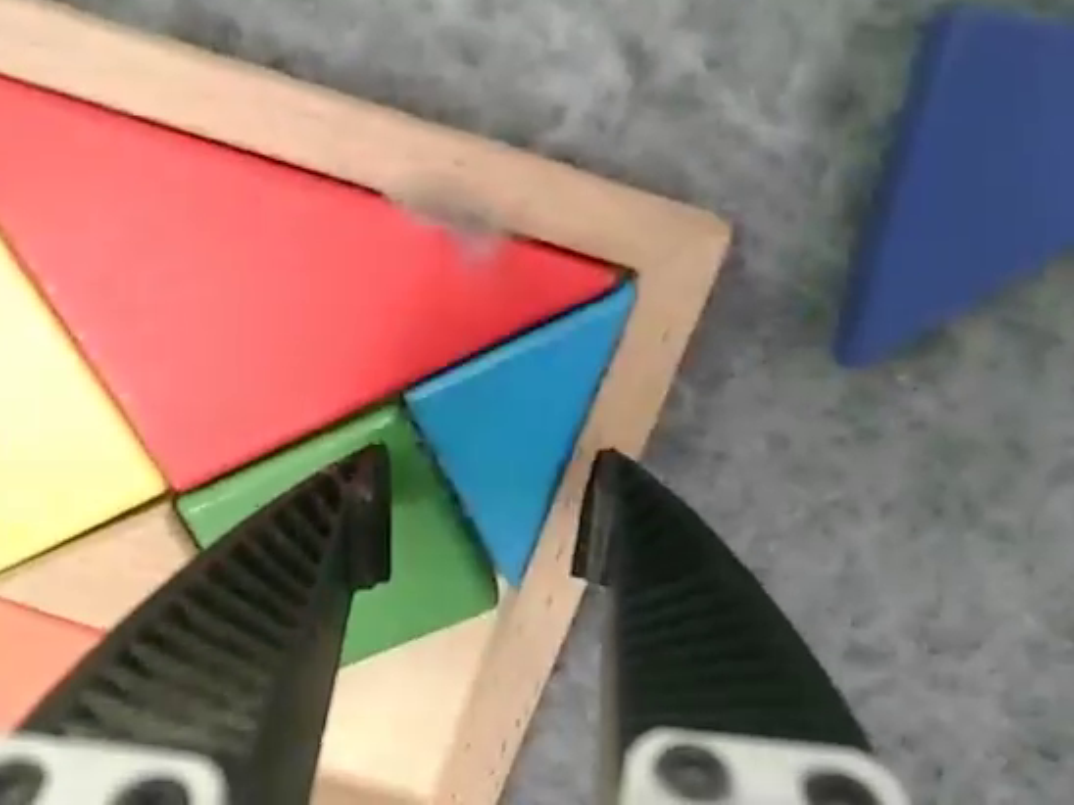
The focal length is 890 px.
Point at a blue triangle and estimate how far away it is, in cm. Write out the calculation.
Pixel: (976, 192)
Edge pixels: (941, 324), (1035, 19)
Size in pixels = sqrt((1035 - 941)^2 + (324 - 19)^2) = 319 px
Actual size ≈ 4.0 cm
Distance from the camera = focal length * actual size / size in pixels = 890 * 4.0 / 319 = 11.2 cm
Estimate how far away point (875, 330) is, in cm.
12.3
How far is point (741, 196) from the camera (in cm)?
12.5
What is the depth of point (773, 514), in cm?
14.0
